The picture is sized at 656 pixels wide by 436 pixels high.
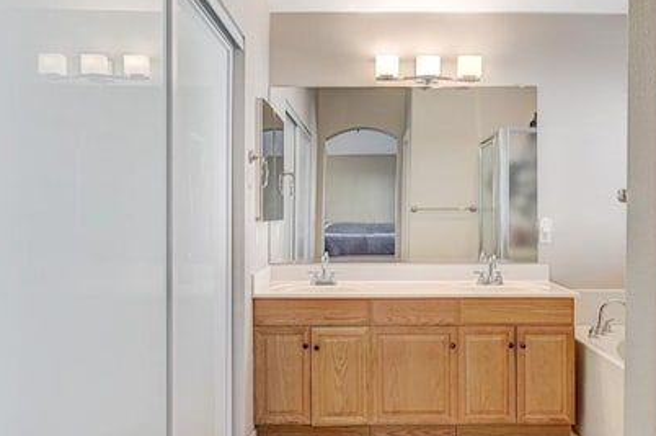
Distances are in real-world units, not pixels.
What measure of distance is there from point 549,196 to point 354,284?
1.37 meters

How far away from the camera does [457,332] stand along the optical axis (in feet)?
10.1

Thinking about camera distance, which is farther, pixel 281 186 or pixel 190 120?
pixel 281 186

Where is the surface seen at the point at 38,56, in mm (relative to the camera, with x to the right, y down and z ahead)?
(-517, -289, 1080)

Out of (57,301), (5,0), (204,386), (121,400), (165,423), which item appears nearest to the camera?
(5,0)

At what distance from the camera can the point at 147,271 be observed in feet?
5.39

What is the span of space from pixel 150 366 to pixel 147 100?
0.74 m

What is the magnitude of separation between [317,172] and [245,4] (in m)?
1.18

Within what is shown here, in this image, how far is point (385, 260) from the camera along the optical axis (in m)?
3.71

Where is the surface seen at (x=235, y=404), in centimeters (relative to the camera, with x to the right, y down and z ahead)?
(-44, 89, 282)

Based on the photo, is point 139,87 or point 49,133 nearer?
point 49,133

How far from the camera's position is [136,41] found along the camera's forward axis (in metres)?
1.54

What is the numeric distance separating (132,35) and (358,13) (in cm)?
247

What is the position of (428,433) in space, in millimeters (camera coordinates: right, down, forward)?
(547, 1171, 3140)

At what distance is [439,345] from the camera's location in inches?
122

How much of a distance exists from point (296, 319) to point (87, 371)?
6.17 feet

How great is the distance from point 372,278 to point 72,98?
268cm

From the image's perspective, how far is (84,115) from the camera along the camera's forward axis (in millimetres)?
1256

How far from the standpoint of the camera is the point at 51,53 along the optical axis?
113cm

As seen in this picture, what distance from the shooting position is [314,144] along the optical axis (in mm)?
3766

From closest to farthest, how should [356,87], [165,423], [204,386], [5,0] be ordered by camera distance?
[5,0], [165,423], [204,386], [356,87]

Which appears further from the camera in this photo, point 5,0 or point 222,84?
point 222,84

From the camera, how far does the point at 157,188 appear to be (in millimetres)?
1725
